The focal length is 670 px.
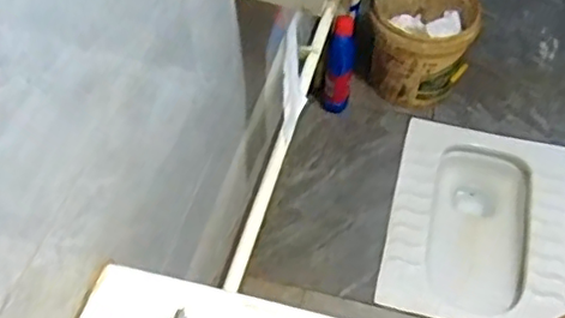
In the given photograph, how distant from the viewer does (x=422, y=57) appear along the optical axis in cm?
147.8

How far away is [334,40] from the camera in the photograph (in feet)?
4.977

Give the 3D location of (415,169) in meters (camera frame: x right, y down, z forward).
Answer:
(0.325, 0.026, 1.616)

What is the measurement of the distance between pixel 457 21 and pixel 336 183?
1.806ft

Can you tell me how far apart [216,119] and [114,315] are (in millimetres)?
339

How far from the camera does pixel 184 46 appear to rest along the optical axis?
2.379 feet

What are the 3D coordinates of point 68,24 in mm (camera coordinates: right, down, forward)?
(-155, -98, 489)

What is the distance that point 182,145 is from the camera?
0.791 metres

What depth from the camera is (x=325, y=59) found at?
1536mm

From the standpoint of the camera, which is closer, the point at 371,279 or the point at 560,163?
the point at 371,279

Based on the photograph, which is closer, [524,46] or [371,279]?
[371,279]

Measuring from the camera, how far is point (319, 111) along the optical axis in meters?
1.636

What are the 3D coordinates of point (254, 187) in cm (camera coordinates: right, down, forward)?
(-4.7, 4.9, 115.5)

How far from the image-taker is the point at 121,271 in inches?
25.79

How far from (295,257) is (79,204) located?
80.9 cm

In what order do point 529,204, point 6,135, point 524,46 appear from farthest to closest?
1. point 524,46
2. point 529,204
3. point 6,135

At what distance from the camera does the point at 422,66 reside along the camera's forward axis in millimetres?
1499

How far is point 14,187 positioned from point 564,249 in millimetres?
1266

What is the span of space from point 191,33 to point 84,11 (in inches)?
9.42

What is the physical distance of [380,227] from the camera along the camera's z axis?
141.8 centimetres

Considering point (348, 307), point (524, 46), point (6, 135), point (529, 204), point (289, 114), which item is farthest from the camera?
point (524, 46)

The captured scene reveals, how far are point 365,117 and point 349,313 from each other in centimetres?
51.6

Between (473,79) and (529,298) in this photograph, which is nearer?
(529,298)
